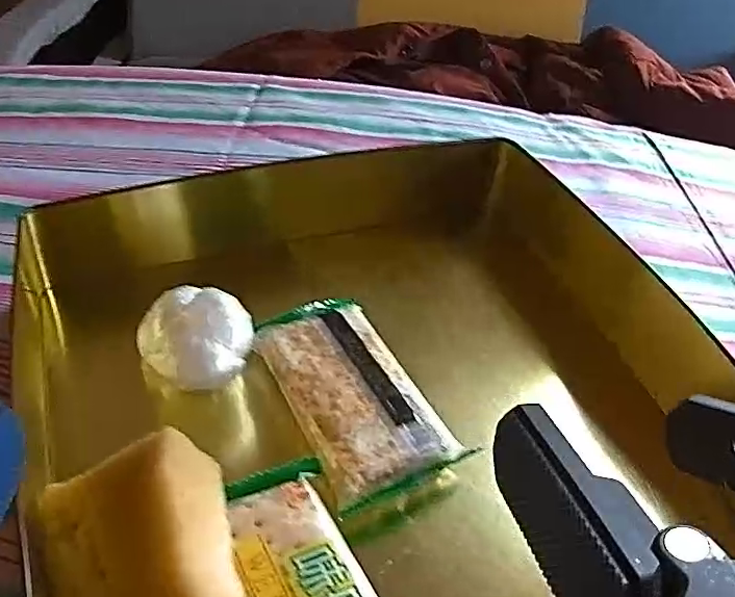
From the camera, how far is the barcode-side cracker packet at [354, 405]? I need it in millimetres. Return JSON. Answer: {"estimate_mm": 248}
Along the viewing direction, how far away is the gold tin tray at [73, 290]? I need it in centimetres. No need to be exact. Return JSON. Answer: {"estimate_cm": 30}
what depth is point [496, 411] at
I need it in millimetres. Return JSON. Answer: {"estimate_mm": 284}
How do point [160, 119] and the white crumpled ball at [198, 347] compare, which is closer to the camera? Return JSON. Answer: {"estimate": "white crumpled ball at [198, 347]"}
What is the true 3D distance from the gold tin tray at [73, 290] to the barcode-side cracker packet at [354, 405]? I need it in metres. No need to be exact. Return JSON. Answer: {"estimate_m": 0.16}
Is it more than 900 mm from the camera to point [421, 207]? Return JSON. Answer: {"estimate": false}
